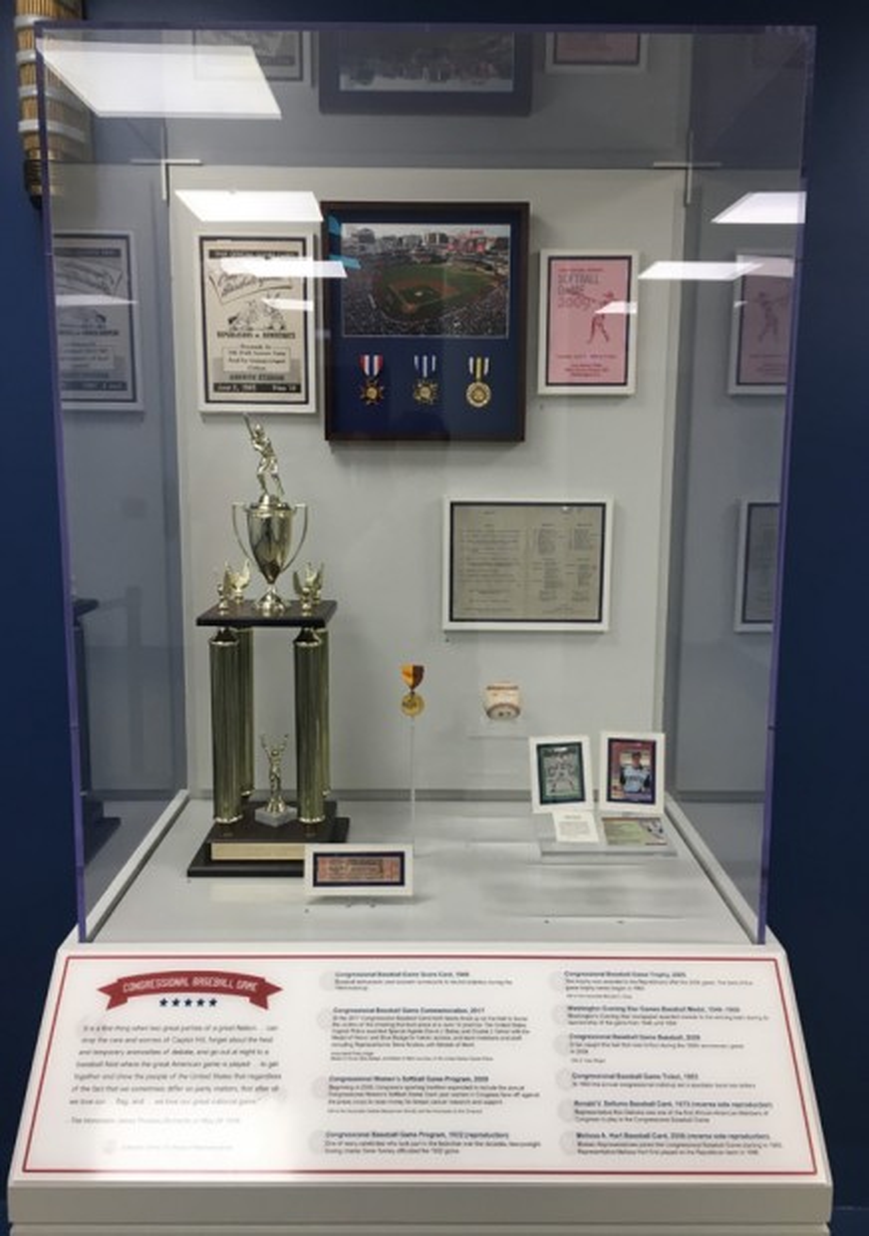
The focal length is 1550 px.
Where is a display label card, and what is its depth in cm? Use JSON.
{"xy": [417, 1069], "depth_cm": 226.3}
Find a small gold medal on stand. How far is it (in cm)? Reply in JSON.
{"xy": [413, 712], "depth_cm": 275.2}
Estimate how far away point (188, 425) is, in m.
2.75
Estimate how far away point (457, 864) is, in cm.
263.6
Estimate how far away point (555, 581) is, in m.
2.75
